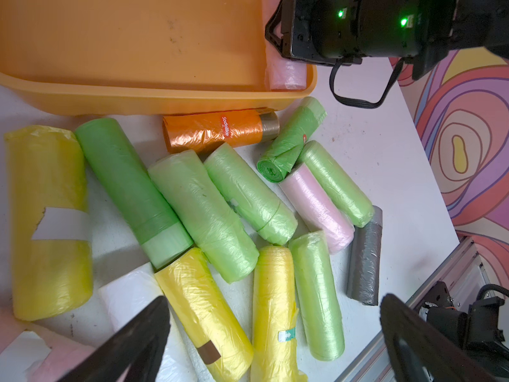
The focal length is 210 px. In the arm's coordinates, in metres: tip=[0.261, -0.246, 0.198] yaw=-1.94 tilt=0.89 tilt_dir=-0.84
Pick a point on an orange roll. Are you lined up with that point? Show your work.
Orange roll: at (220, 130)
Spot straight below the gripper: (203, 280)
Error right in the picture ≈ 0.006 m
Error up in the picture ≈ 0.159 m
Picture right, in the arm's axes = (cos(yaw), sin(yaw)) = (cos(-1.94), sin(-1.94)) = (-0.361, -0.933)
Picture up, in the arm's axes = (-sin(yaw), cos(yaw)) = (0.933, -0.361)
Move = error right · picture right + error up · picture up = 0.006 · (-0.361, -0.933) + 0.159 · (0.933, -0.361) = (0.146, -0.063) m
New position = tip + move = (0.261, -0.246) + (0.146, -0.063) = (0.407, -0.309) m
Length of the move = √(0.146² + (-0.063)²) = 0.159 m
Lined up (within 0.02 m)? 0.159 ≥ 0.02, so no
